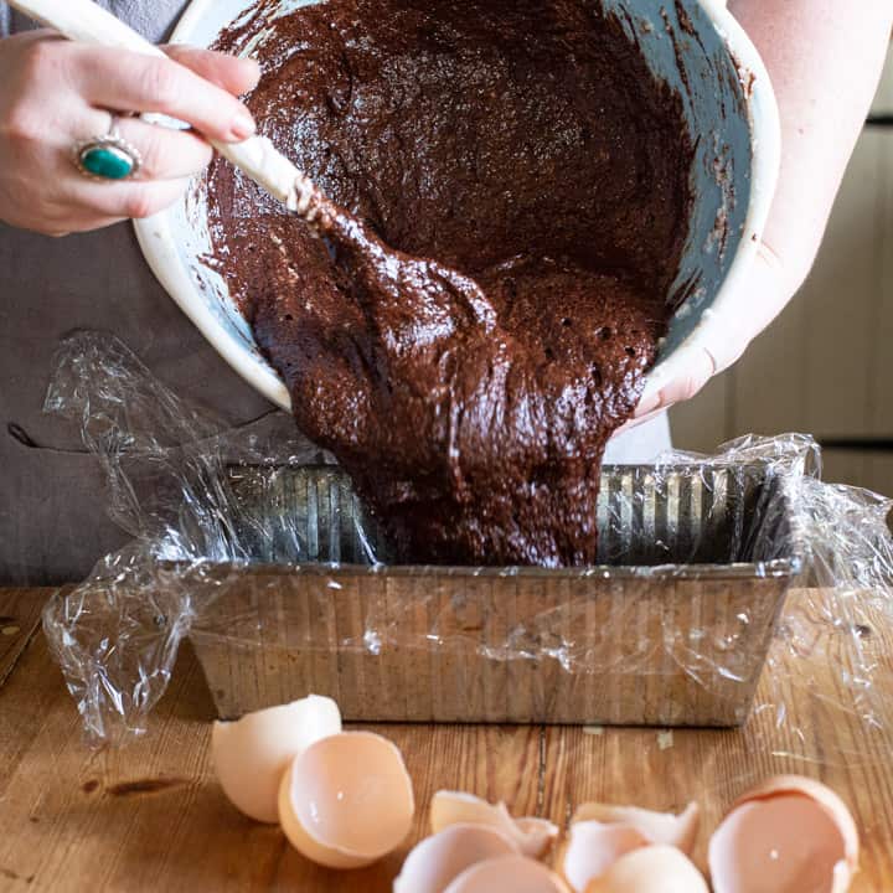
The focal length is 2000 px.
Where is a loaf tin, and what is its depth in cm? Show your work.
Pixel: (506, 621)
Endpoints: (194, 626), (784, 597)
Size in the image = sqrt((784 - 194)**2 + (626 - 597)**2) = 591 px
Physical size ~ 21.6 cm
Depth = focal length * physical size / size in the image = 2000 * 21.6 / 591 = 73.1 cm
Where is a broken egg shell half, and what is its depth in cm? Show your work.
Pixel: (346, 800)
Endpoints: (299, 851), (396, 747)
Size in the image = sqrt((396 - 299)**2 + (851 - 747)**2) = 142 px
Physical size ~ 4.7 cm
Depth = focal length * physical size / size in the image = 2000 * 4.7 / 142 = 66.2 cm
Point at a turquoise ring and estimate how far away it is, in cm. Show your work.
Pixel: (108, 156)
Endpoints: (75, 154), (142, 160)
Size in the image = sqrt((142 - 75)**2 + (160 - 154)**2) = 67 px
Physical size ~ 2.2 cm
Depth = focal length * physical size / size in the image = 2000 * 2.2 / 67 = 65.7 cm
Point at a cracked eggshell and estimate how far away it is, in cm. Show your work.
Pixel: (785, 841)
Endpoints: (708, 853), (856, 829)
Size in the image = sqrt((856 - 708)**2 + (853 - 829)**2) = 150 px
Physical size ~ 4.7 cm
Depth = focal length * physical size / size in the image = 2000 * 4.7 / 150 = 62.7 cm
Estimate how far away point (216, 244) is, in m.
0.75
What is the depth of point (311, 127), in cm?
78.3
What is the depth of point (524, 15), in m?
0.76
